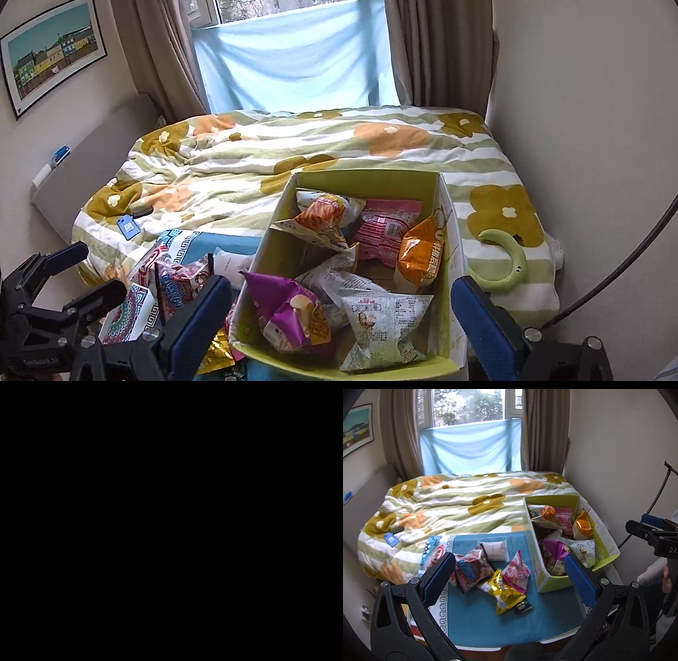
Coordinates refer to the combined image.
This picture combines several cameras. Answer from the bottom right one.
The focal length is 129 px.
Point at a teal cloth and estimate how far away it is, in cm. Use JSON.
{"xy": [489, 623], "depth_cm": 24.5}
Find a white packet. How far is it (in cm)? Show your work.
Location: (494, 551)
Endpoints: (494, 541), (495, 561)
Span in pixels = sqrt((495 - 494)^2 + (561 - 541)^2) = 20 px
Physical span: about 6.3 cm
Depth = focal length * physical span / span in pixels = 129 * 6.3 / 20 = 40.6 cm
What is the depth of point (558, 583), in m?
0.25
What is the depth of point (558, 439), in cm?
119.7
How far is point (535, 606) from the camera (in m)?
0.28
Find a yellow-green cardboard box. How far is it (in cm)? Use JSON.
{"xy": [552, 583], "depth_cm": 25.4}
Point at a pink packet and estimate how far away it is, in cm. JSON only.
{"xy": [515, 573], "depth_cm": 32.4}
